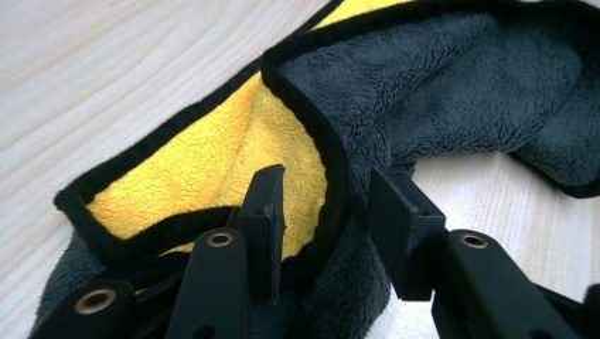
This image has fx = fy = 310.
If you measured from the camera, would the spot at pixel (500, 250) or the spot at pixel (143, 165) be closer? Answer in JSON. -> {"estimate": "spot at pixel (500, 250)"}
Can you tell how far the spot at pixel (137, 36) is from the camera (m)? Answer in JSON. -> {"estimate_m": 0.196}
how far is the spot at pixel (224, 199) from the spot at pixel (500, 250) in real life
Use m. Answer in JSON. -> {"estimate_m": 0.095}
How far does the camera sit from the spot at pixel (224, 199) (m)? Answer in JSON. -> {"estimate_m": 0.126}
